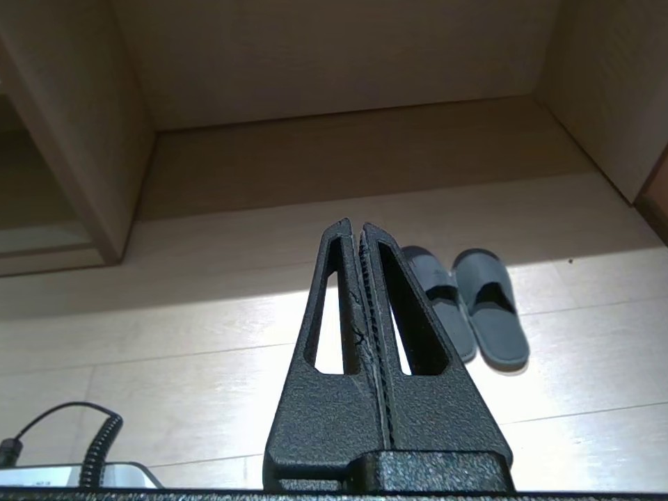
(1) In this picture, how far from the camera is the slippers at 487,307 (metres)?
Solution: ~0.86 metres
(2) Order pixel 257,141 and pixel 512,227 by distance to the camera: which is closest?
Solution: pixel 512,227
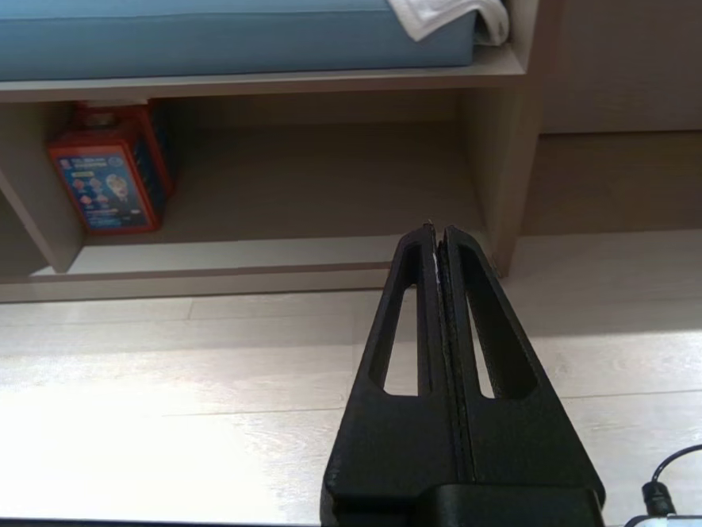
(3) In this picture, how far from the camera is the shoe shelf at 295,186 (metres)?
Solution: ~1.12 metres
(4) Order pixel 624,65 and pixel 124,136 by distance to the camera: which is closest?
Solution: pixel 124,136
